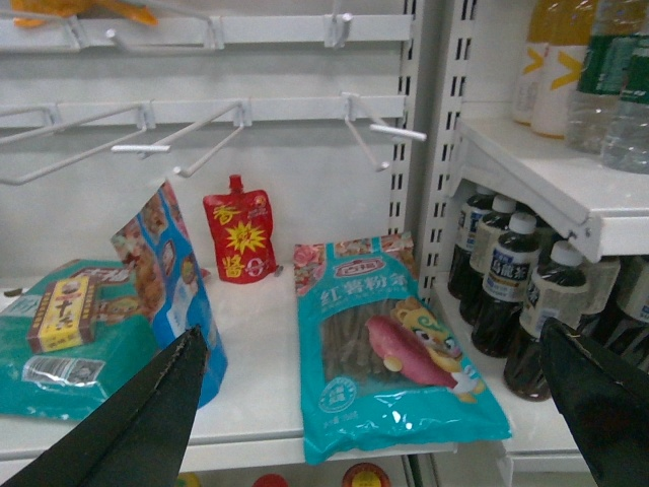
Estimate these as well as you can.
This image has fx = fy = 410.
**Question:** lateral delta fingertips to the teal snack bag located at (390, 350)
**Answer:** right 57 millimeters

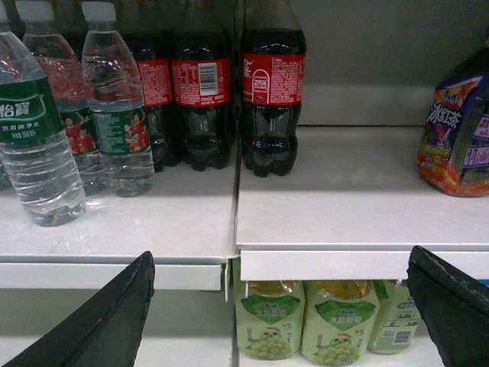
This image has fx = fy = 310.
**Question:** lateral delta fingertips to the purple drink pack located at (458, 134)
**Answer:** right 233 millimeters

